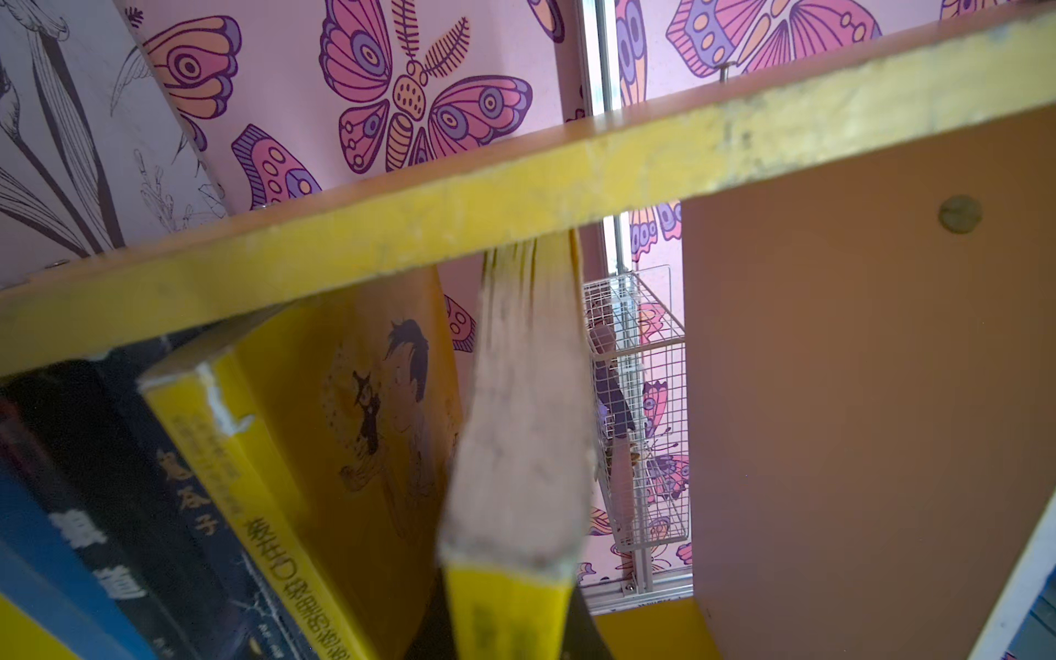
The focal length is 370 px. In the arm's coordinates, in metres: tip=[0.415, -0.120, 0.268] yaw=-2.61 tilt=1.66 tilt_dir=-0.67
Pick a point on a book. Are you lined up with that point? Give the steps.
Book: pixel (67, 445)
Where the gripper would land if lowered straight down: (80, 640)
Offset right in the picture ≈ -0.046 m
Offset up in the picture ≈ -0.004 m
Picture right, in the arm's axes = (cos(yaw), sin(yaw)) = (cos(-2.61), sin(-2.61)) = (-0.862, -0.507)
Picture up, in the arm's axes = (-sin(yaw), cos(yaw)) = (0.507, -0.862)
Move = offset right × picture right + offset up × picture up = -0.046 × (-0.862, -0.507) + (-0.004) × (0.507, -0.862) = (0.038, 0.027) m
New position = tip + move = (0.415, -0.120) + (0.038, 0.027) = (0.453, -0.093) m
Length of the move = √(0.038² + 0.027²) = 0.047 m
Lined up (within 0.02 m)? 0.047 ≥ 0.02, so no
